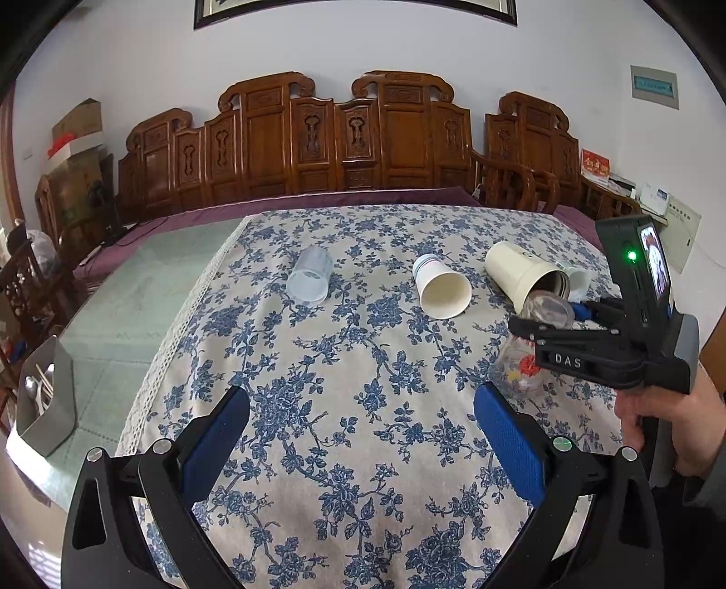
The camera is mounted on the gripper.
The point at (325, 221) is at a depth of 25.5 inches.
The picture puts the point at (386, 250) at a depth of 20.7 inches.
The camera depth at the point at (404, 333) is 13.7 inches.
